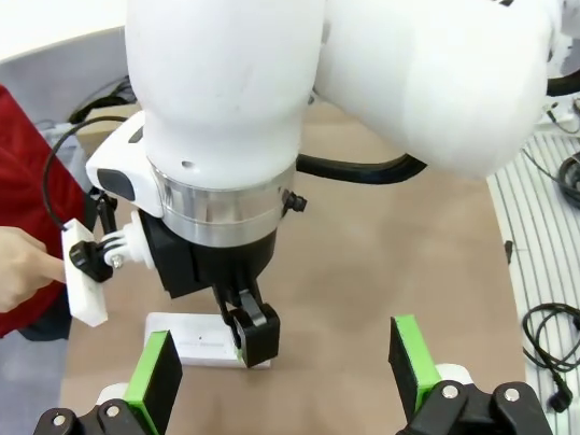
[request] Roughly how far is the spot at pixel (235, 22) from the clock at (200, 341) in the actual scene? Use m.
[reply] 0.329
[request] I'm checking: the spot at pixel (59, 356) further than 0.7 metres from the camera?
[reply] Yep.
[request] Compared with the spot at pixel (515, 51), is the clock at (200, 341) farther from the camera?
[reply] Yep.
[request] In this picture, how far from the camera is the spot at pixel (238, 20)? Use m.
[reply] 0.125
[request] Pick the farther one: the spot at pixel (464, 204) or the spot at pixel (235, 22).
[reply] spot at pixel (464, 204)
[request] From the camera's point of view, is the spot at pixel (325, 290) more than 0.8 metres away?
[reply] Nope.
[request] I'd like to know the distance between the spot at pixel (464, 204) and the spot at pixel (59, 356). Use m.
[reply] 1.568
